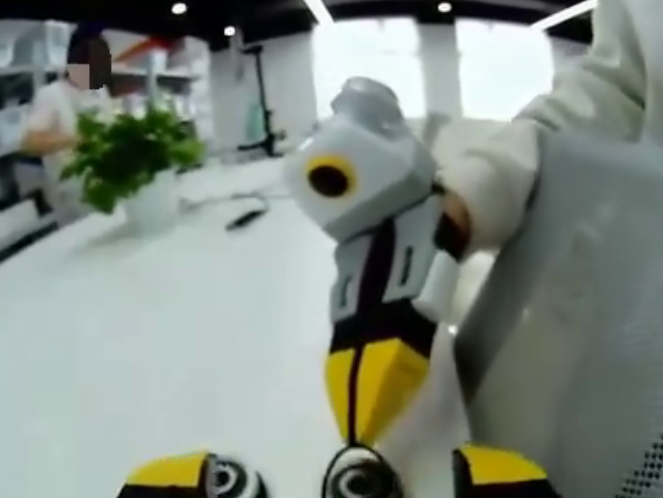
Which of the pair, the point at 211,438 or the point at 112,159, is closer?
the point at 211,438

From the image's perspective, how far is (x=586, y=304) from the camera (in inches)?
6.55

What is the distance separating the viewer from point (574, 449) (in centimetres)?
12.7

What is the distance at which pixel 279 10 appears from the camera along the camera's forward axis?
13.973ft

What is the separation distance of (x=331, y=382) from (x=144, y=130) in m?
0.735

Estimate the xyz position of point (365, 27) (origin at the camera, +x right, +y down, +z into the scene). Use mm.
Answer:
(495, -3296, 4551)

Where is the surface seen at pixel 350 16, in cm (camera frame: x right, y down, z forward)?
(27.7, -349.9, 451.4)

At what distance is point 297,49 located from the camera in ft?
15.643

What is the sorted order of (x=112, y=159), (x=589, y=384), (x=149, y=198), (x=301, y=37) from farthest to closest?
(x=301, y=37), (x=149, y=198), (x=112, y=159), (x=589, y=384)

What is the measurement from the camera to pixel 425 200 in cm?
20.0

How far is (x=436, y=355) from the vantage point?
276 mm

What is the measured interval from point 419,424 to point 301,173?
176mm

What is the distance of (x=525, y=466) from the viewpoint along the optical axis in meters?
0.076

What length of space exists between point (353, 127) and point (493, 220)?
12.3 cm

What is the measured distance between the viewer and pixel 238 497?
0.490ft

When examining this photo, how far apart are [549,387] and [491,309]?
97mm

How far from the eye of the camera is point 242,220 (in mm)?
698

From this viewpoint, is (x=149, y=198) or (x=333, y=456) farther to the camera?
(x=149, y=198)

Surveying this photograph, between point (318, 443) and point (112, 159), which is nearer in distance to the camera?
point (318, 443)

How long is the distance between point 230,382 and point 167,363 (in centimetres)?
7.4

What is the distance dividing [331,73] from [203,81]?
1.837 metres

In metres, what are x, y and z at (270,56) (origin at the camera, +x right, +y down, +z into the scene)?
(-0.905, -2.959, 4.839)

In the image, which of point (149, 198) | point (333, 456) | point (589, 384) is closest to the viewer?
point (589, 384)
